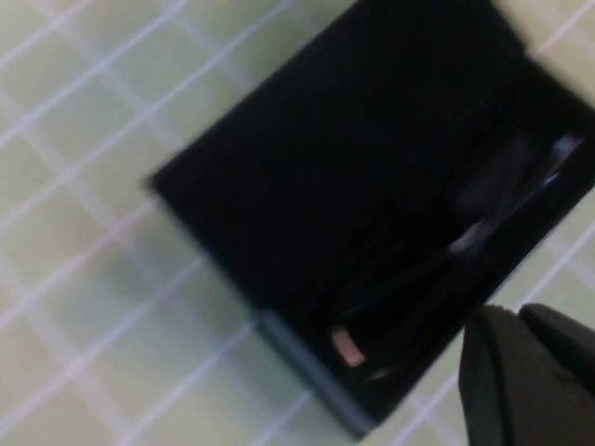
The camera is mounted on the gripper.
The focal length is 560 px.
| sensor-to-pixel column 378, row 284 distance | 0.220 m |
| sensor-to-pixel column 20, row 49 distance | 0.315 m |
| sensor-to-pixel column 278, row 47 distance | 0.310 m |
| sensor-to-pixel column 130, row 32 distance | 0.317 m |
